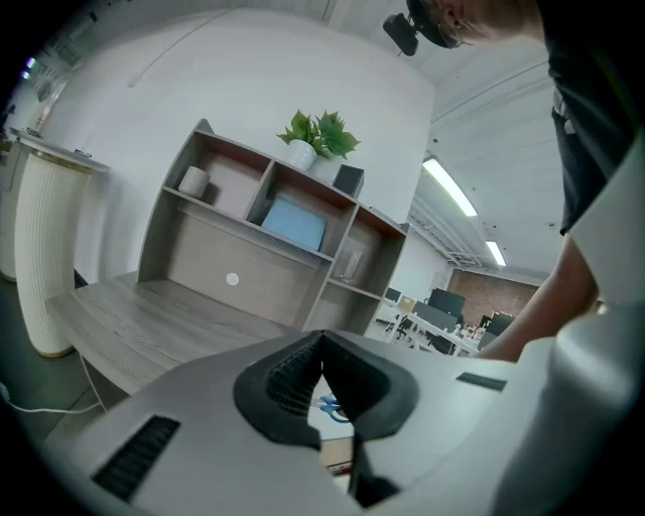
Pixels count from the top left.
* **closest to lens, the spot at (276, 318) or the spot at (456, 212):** The spot at (276, 318).
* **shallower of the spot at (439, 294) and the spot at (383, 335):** The spot at (439, 294).
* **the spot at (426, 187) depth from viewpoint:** 2.26 metres.
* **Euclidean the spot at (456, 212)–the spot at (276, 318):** 3.58 metres.
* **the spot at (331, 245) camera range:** 0.57 metres.
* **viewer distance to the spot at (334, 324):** 0.67 metres.
